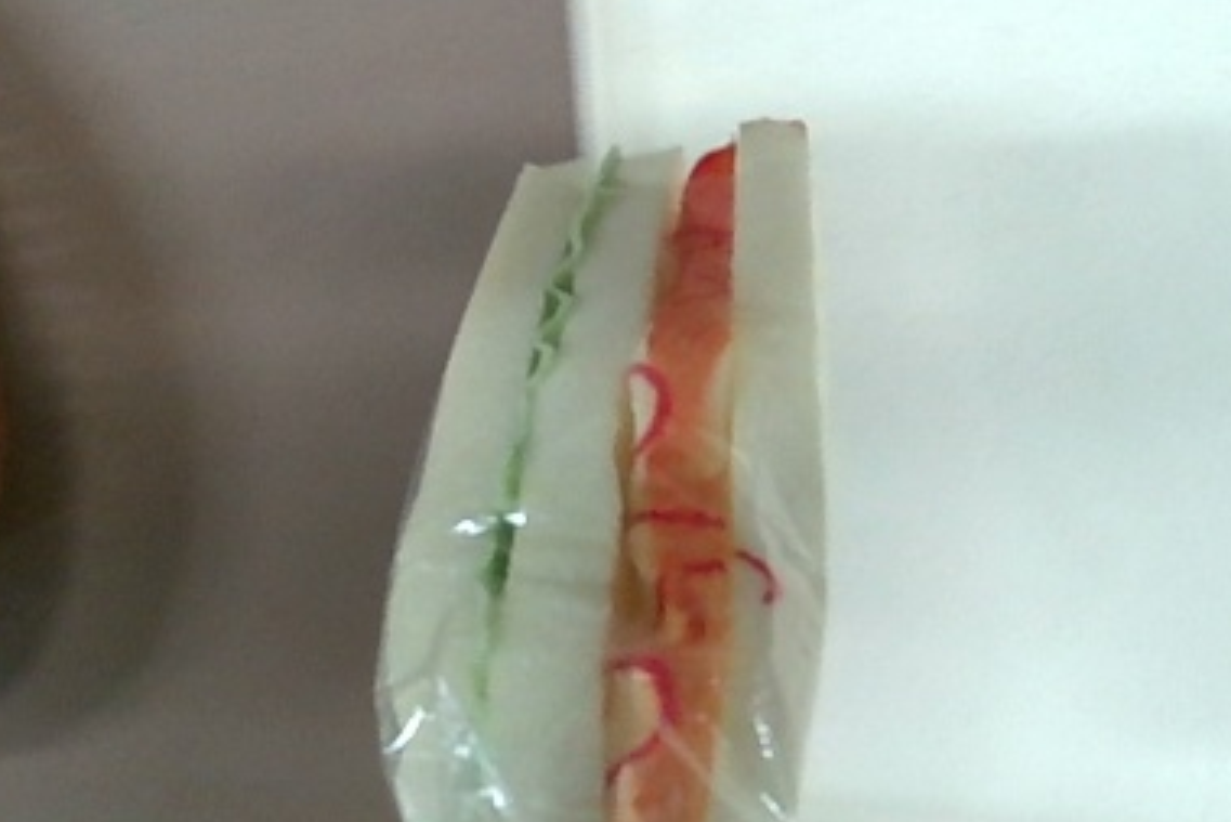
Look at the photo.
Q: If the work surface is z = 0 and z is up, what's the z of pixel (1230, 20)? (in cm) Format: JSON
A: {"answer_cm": 0.0}
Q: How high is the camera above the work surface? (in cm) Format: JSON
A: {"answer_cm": 28.5}
